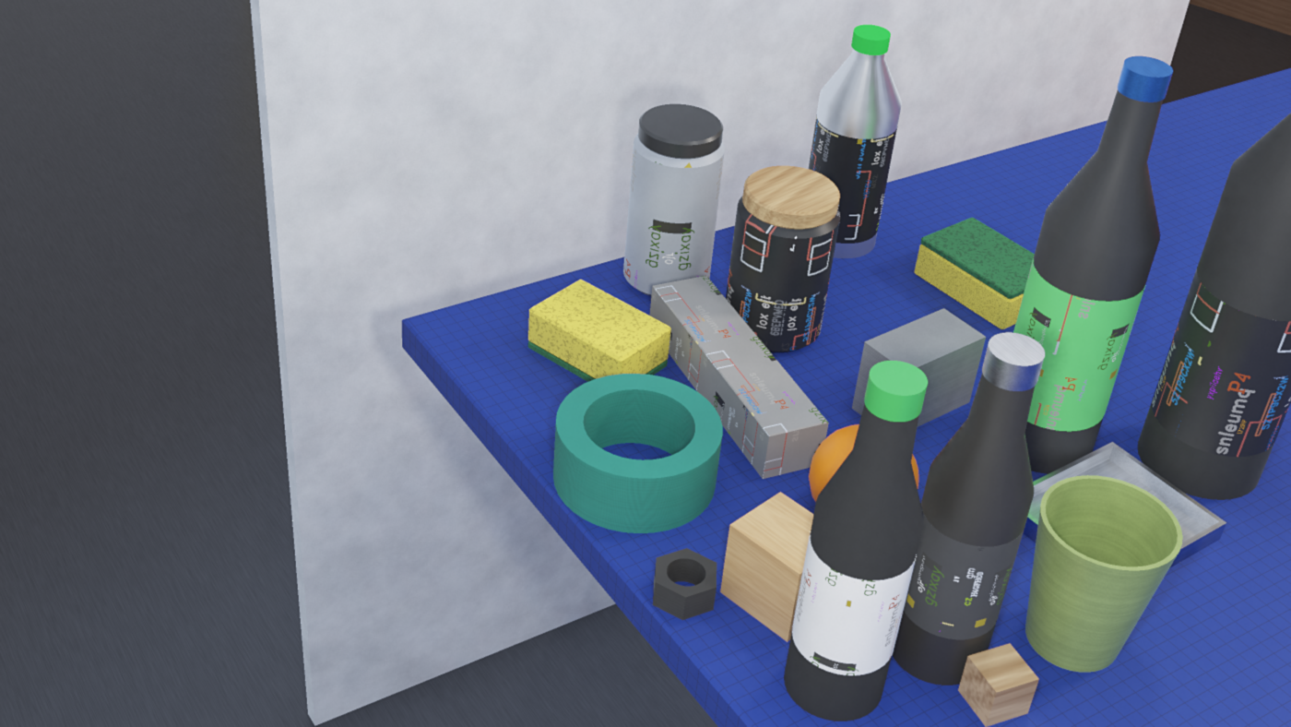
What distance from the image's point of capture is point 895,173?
1.819 meters

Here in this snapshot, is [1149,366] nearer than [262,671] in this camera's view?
Yes

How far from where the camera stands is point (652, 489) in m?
1.011

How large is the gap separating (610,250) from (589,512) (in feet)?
2.085

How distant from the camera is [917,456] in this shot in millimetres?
1120

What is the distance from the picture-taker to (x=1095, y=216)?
100.3cm

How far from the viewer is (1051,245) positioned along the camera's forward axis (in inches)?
40.47

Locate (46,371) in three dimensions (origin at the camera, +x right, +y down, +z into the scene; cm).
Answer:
(-87.3, 1.1, 226.7)

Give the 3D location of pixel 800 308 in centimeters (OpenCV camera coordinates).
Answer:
(11.8, -4.2, 118.1)

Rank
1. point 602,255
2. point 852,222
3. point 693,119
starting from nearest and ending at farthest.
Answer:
point 693,119
point 852,222
point 602,255

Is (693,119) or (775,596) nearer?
(775,596)

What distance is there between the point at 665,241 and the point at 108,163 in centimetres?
182.9

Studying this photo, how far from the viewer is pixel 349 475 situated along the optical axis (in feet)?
5.248

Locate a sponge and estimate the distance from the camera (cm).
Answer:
(597, 334), 114.8 cm

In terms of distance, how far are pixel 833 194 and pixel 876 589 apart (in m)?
0.395

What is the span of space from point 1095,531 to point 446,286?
0.756 metres

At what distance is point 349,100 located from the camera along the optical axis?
1357mm

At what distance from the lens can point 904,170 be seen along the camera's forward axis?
1823 mm

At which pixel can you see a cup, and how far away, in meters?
(1086, 590), 0.912 meters
